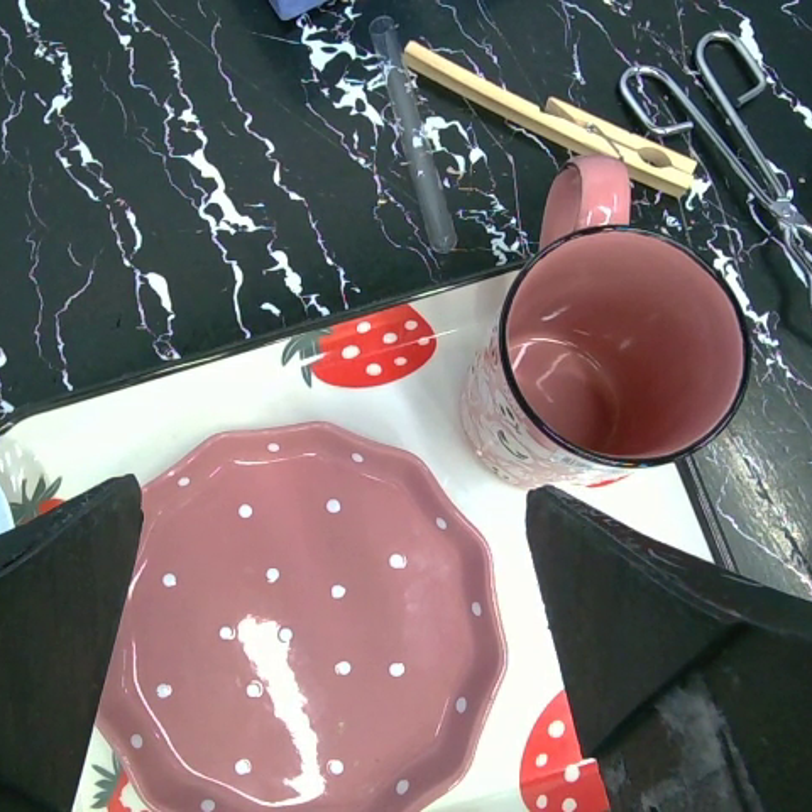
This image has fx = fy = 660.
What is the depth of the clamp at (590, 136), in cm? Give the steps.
True size ≈ 17.8 cm
Edge pixels: (402, 53), (693, 182)
Size in the image = sqrt((693 - 402)^2 + (182 - 53)^2) = 318 px
Distance from the camera = focal length * true size / size in the image = 660 * 17.8 / 318 = 36.9 cm
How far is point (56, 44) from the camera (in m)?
0.404
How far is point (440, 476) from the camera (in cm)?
33.6
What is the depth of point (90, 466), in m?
0.345
